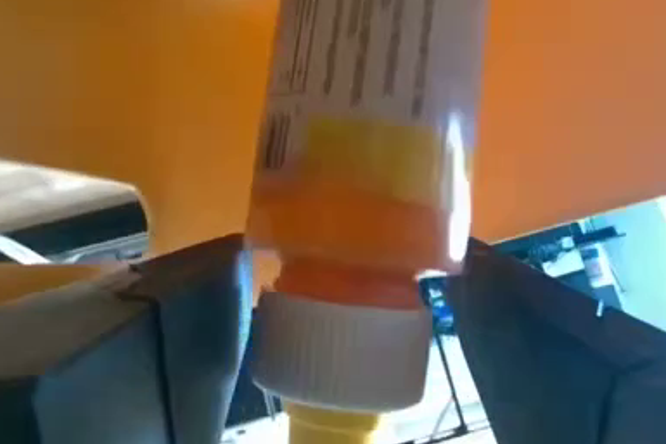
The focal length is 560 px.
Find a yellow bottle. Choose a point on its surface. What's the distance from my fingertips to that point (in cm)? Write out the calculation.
Where the fingertips would meet: pixel (358, 257), depth ≈ 10.9 cm
Yellow bottle: pixel (372, 109), depth ≈ 8.8 cm
Ahead = object depth − fingertip depth = 8.8 − 10.9 = -2.1 cm
Right of the fingertips ≈ 0.0 cm
Down from the fingertips ≈ -2.7 cm
Distance = √(ahead² + right² + down²) = √((-2.1)² + 0.0² + (-2.7)²) = 3.4 cm
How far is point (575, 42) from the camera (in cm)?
12.4
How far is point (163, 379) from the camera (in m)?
0.062
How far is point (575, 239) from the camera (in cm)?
255.6
